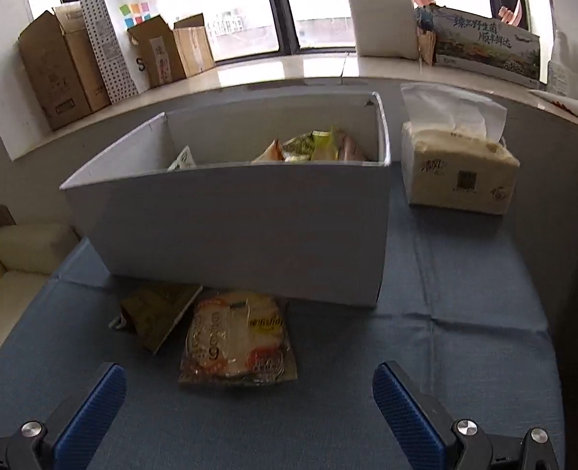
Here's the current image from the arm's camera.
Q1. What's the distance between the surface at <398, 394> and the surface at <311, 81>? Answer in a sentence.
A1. Going straight from the surface at <398, 394> to the surface at <311, 81> covers 41.4 centimeters.

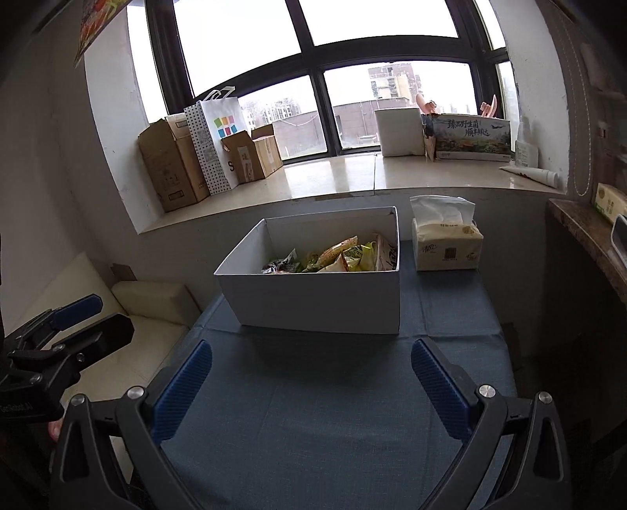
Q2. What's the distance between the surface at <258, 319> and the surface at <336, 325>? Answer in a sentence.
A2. Going straight from the surface at <258, 319> to the surface at <336, 325> covers 14.0 centimeters.

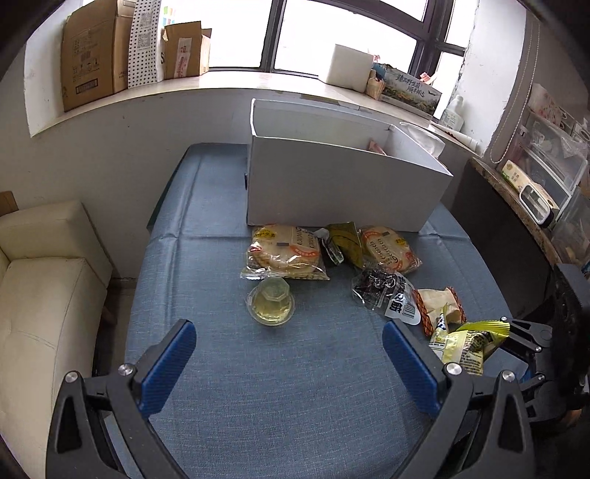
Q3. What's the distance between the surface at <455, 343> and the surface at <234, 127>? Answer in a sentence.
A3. Going straight from the surface at <455, 343> to the surface at <234, 127> covers 52.8 centimeters.

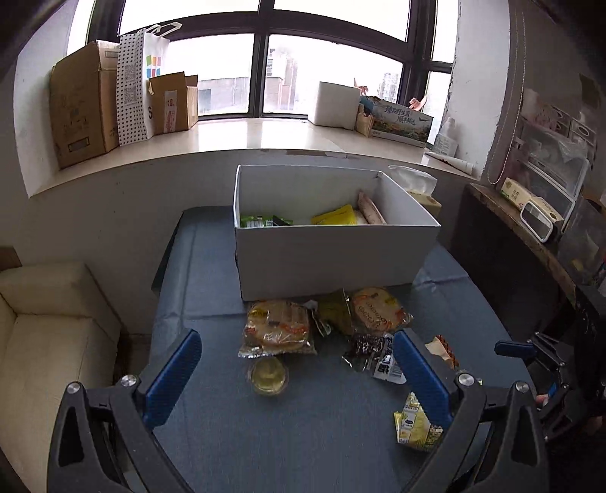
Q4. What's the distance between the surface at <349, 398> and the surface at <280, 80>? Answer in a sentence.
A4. Going straight from the surface at <349, 398> to the surface at <280, 80> covers 108.8 centimeters.

